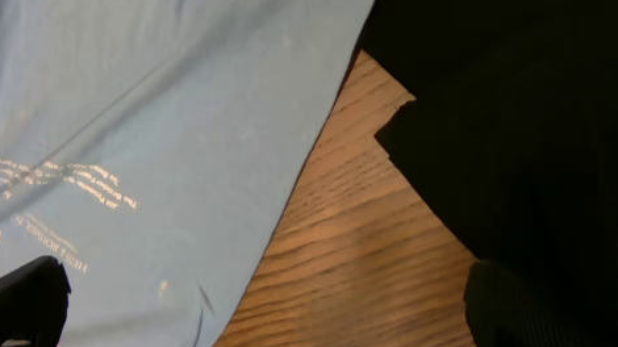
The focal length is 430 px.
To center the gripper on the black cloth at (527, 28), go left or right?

Right.

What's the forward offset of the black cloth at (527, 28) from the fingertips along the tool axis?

159 mm or so.

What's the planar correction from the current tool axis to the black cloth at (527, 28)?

Shift 141 mm to the right and 23 mm up.

